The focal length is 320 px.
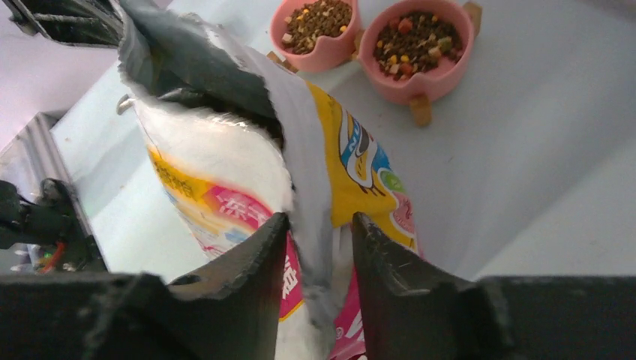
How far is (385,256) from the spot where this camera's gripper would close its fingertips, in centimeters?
6.0

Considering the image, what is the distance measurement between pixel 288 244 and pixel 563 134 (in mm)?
347

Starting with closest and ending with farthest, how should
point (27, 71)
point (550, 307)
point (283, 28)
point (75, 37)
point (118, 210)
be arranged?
point (550, 307) < point (75, 37) < point (283, 28) < point (118, 210) < point (27, 71)

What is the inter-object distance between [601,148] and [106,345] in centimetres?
42.7

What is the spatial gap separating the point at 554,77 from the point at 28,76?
909 mm

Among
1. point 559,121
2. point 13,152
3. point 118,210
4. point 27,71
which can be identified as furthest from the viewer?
point 13,152

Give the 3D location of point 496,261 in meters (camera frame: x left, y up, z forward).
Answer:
(-0.180, -0.082, 0.328)

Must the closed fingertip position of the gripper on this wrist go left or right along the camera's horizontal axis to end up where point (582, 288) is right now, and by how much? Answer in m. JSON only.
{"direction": "right", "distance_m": 0.028}

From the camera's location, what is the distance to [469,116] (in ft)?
1.25

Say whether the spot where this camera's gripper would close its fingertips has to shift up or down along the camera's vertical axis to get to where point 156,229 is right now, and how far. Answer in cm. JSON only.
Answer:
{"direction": "down", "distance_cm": 5.7}

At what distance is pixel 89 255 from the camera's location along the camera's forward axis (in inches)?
20.52

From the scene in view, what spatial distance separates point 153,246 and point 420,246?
1.274ft

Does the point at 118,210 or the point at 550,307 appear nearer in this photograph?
the point at 550,307

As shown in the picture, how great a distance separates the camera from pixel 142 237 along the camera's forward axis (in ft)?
1.64

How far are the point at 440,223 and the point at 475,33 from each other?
23.5 centimetres

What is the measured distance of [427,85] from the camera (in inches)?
13.78

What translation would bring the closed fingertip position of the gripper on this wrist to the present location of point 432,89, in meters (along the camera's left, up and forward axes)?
(-0.125, 0.119, 0.208)

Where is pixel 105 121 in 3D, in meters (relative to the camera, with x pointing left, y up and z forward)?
(0.416, 0.116, 0.617)

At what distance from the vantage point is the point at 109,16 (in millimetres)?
234

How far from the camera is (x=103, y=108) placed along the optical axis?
632 millimetres

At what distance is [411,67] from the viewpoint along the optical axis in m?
0.38

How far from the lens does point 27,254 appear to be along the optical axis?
0.58 m

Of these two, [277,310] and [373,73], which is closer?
[277,310]

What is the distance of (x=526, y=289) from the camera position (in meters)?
0.03

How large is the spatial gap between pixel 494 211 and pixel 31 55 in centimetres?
85.2

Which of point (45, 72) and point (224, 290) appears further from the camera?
point (45, 72)

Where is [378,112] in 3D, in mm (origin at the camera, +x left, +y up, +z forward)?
(-75, 90, 422)
